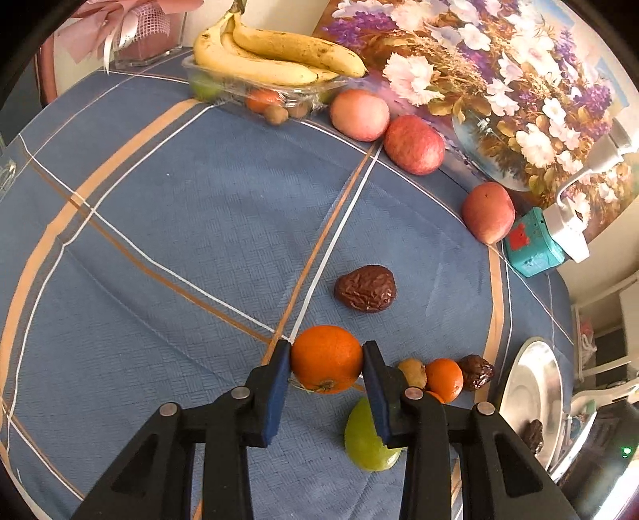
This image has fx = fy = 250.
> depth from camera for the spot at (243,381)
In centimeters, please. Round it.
14 centimeters or so.
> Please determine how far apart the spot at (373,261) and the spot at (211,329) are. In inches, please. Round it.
Approximately 5 inches.
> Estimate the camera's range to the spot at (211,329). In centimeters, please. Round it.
About 14 centimeters from the camera.
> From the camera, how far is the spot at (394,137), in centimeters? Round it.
The depth is 24 centimeters.
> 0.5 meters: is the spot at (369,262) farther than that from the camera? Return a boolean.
False
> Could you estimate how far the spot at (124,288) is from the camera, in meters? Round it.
0.13 meters, roughly.
